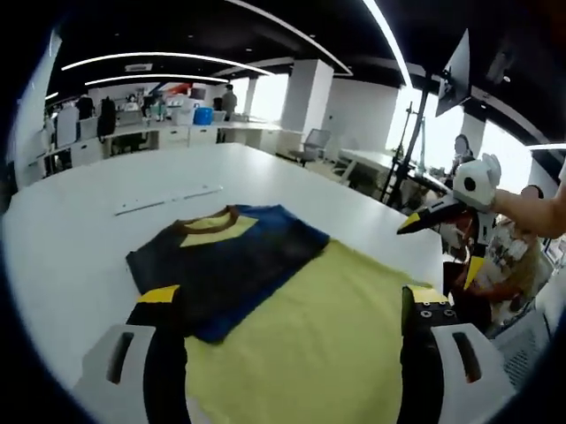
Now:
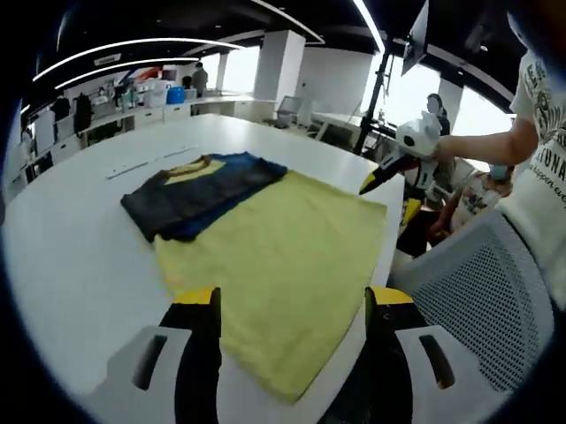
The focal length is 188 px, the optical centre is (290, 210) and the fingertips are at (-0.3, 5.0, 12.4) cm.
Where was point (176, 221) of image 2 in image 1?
[197, 315]
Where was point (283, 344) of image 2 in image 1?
out of view
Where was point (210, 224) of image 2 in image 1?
[241, 320]
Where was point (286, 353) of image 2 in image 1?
out of view
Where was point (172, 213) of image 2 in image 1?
[190, 299]
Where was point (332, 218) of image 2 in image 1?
[380, 309]
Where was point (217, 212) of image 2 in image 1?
[249, 303]
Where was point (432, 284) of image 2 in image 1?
out of view
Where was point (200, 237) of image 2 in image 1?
[229, 338]
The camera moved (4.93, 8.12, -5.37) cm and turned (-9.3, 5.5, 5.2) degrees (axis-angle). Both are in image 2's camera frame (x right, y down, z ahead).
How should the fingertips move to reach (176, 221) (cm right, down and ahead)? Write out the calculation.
In image 1: (197, 315)
Lens distortion: too large to triangulate
Depth by eye ≈ 22.3 cm
Right of the camera ≈ -15.7 cm
Down from the camera ≈ 1.5 cm
Offset = (right, down, depth) - fingertips = (-15.7, 1.5, 22.3) - (-0.3, 5.0, 12.4) = (-15.4, -3.5, 9.9) cm
Between the fingers? no
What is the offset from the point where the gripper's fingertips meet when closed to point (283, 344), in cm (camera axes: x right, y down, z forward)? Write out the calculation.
In image 1: out of view, so can't triangulate
Depth by eye ≈ 13.7 cm
Right of the camera ≈ -0.7 cm
Down from the camera ≈ 12.0 cm
Offset = (right, down, depth) - fingertips = (-0.7, 12.0, 13.7) - (-0.3, 5.0, 12.4) = (-0.4, 7.0, 1.3) cm
Between the fingers? no
